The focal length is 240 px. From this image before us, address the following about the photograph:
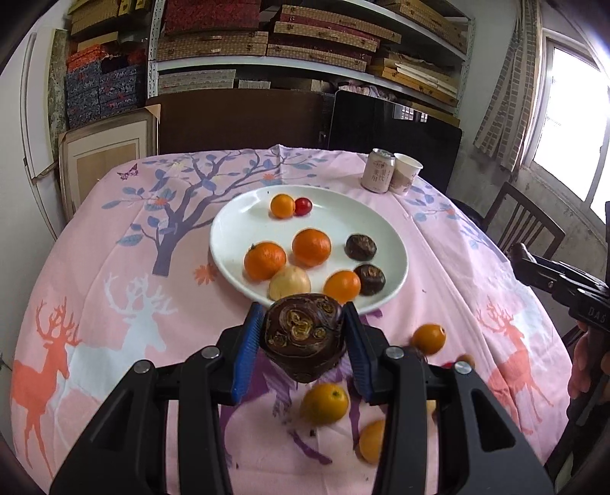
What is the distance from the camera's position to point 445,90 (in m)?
1.057

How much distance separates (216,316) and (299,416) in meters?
0.129

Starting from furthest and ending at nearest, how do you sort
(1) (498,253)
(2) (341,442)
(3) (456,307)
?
1. (1) (498,253)
2. (3) (456,307)
3. (2) (341,442)

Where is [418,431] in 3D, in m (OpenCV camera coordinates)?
(0.028, 0.044, 0.039)

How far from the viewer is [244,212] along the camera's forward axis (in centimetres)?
33.4

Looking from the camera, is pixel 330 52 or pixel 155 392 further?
pixel 330 52

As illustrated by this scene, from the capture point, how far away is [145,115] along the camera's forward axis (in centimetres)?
78.4

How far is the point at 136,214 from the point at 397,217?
0.480 m

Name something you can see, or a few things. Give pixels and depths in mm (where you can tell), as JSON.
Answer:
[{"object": "drink can", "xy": [378, 170], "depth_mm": 469}, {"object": "wooden chair", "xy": [522, 225]}, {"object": "dark water chestnut", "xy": [303, 337]}, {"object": "white plate", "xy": [236, 229], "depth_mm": 310}, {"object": "red cherry tomato", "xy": [303, 206], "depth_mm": 363}, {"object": "pale round fruit", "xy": [290, 282], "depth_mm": 221}]

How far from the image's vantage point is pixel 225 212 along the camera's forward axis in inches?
11.98

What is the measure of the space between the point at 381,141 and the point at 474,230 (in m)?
0.915

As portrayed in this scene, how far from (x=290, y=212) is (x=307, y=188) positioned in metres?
0.073

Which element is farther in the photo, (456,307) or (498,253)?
(498,253)

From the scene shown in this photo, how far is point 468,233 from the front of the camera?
0.416 metres

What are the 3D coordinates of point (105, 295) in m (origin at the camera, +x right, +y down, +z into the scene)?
(-0.232, 0.053, 0.201)

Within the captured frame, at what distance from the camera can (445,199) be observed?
1.711 feet

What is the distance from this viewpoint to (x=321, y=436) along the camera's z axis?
0.497ft

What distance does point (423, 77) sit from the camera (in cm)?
99.0
